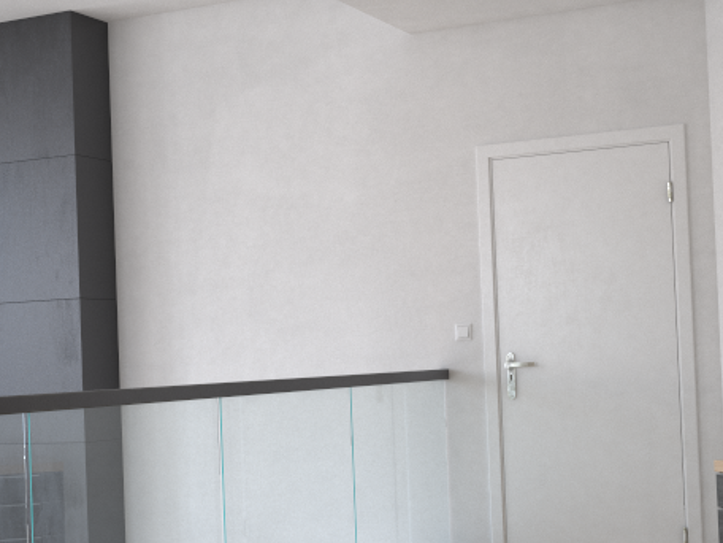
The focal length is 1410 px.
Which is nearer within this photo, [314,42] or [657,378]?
[657,378]

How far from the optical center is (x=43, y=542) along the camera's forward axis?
12.9 feet

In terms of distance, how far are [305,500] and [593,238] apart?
75.2 inches

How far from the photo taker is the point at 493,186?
21.5 feet

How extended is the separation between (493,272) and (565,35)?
1.12 m

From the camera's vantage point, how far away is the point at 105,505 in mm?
4185

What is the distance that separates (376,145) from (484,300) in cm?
94

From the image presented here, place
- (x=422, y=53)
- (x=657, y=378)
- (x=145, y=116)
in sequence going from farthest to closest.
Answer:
1. (x=145, y=116)
2. (x=422, y=53)
3. (x=657, y=378)

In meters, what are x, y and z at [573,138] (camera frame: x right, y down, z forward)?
(0.96, -0.60, 6.38)

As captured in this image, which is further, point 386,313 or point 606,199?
point 386,313

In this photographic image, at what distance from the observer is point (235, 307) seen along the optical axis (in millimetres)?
7129

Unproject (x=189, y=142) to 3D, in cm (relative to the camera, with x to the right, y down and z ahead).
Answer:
(-89, -67, 729)

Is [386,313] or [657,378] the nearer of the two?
[657,378]

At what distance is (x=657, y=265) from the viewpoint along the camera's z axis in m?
6.20

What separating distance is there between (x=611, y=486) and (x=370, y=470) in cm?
116

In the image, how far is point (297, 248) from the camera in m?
6.99

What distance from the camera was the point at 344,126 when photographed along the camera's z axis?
6.90m

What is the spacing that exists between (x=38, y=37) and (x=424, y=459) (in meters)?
3.01

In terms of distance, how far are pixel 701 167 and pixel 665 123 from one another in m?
0.26

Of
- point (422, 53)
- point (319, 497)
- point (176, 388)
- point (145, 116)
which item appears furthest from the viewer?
point (145, 116)

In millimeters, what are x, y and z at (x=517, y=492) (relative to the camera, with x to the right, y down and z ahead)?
(718, 1017, 6432)

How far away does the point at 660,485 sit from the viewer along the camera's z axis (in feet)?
20.2

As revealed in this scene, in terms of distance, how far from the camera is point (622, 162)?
6281 mm
